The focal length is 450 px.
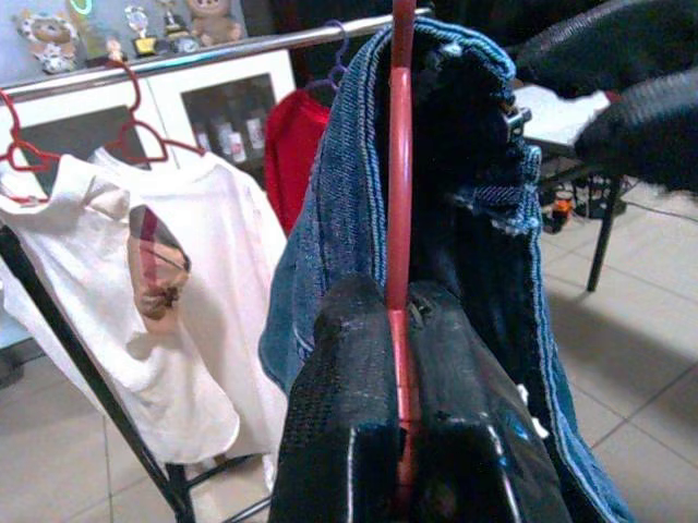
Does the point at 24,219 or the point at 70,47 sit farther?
the point at 70,47

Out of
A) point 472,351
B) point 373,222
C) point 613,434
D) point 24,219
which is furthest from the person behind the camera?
point 613,434

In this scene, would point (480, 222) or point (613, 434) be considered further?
point (613, 434)

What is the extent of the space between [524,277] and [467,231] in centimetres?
2.2

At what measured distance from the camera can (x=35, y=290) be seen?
2.013ft

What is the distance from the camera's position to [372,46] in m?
0.102

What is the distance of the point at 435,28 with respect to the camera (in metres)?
0.107

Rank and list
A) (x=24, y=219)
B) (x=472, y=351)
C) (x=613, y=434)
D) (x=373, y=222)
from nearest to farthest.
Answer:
(x=472, y=351)
(x=373, y=222)
(x=24, y=219)
(x=613, y=434)

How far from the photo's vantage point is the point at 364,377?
6.1cm

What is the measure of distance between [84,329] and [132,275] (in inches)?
7.02

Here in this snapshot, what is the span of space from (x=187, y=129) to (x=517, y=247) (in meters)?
1.054

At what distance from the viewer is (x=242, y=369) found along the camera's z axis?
30.25 inches

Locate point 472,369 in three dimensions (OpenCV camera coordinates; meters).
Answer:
(0.018, 0.015, 0.064)

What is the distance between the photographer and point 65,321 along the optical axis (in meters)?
0.650

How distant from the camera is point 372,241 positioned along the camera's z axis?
107 millimetres

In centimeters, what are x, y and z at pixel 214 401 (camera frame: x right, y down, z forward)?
(-23.0, 23.0, 73.8)

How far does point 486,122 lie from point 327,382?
0.306 ft

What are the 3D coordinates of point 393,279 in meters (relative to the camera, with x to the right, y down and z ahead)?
(0.008, 0.003, 0.082)

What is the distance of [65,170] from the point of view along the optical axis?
0.525m

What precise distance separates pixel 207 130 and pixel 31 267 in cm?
61.5

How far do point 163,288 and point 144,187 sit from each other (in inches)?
6.42

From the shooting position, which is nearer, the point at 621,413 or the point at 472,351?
the point at 472,351

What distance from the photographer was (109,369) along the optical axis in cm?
69.6
